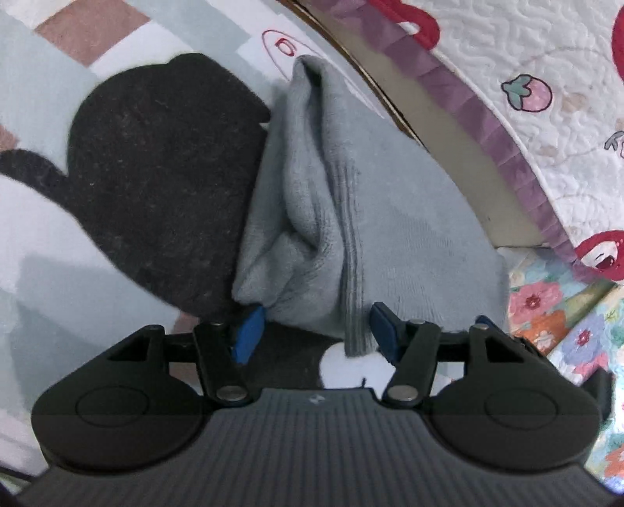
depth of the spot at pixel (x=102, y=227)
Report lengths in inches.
It's 5.0in away.
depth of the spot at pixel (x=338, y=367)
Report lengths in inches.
It's 8.8in away.
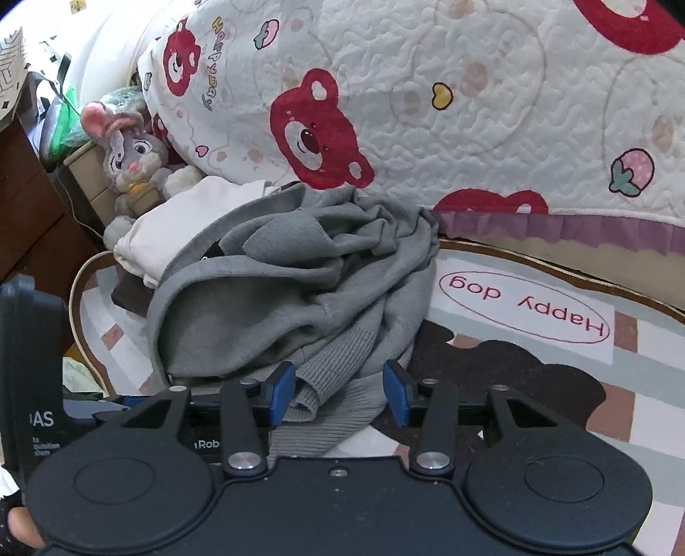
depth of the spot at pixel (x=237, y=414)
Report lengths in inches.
It's 3.0in away.
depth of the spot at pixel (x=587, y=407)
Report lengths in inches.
It's 11.0in away.
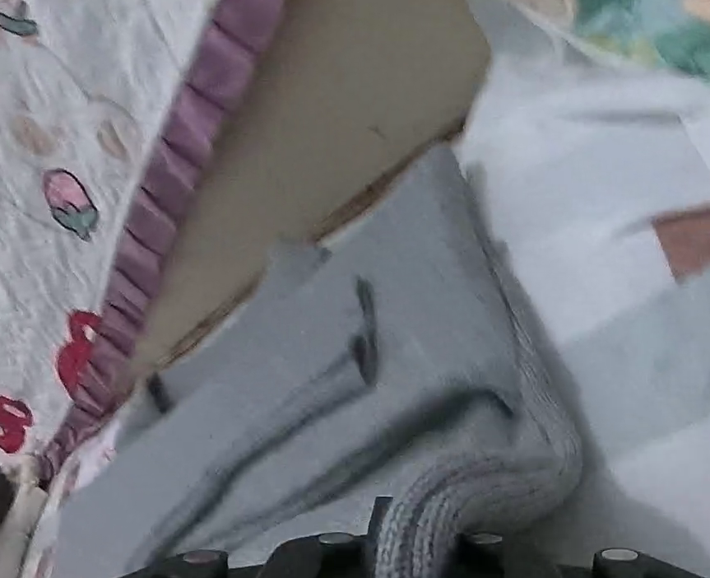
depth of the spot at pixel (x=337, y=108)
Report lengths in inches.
It's 17.8in away.
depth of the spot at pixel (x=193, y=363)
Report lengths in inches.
It's 21.2in away.
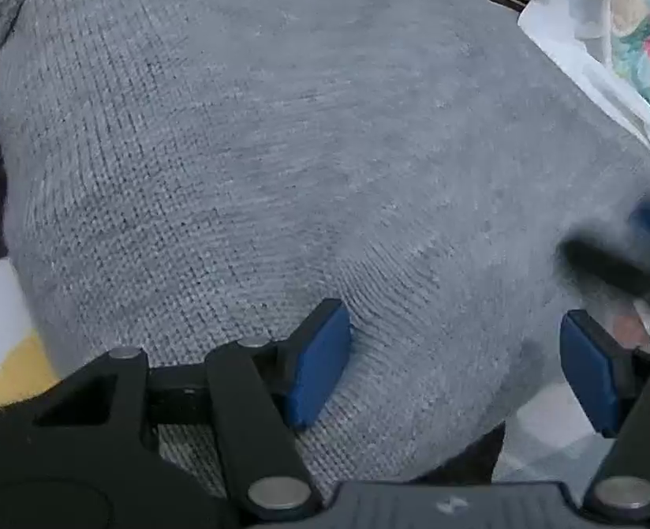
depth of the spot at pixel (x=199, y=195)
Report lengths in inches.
It's 6.1in away.
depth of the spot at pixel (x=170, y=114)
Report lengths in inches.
It's 6.1in away.
